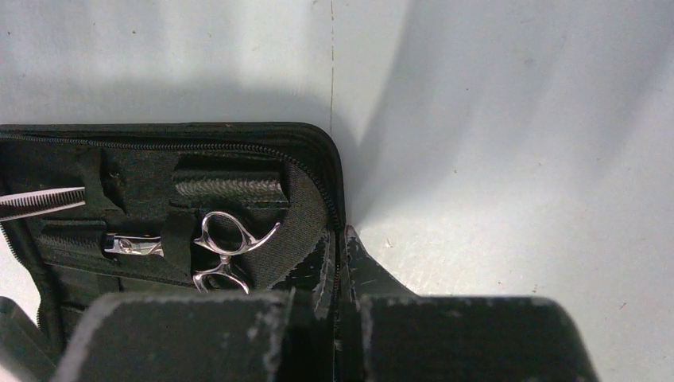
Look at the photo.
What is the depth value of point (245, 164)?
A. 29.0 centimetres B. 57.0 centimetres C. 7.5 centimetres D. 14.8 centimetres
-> D.
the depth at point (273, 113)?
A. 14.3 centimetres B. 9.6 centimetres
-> A.
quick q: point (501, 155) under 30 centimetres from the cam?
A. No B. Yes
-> B.
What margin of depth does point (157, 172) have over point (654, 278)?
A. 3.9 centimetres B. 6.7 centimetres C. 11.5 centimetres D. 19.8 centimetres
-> A.
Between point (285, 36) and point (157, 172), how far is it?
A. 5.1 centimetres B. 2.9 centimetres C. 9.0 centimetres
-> C.
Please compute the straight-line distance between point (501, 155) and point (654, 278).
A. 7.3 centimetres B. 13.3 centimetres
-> A.
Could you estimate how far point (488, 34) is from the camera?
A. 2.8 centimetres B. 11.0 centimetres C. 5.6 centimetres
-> B.
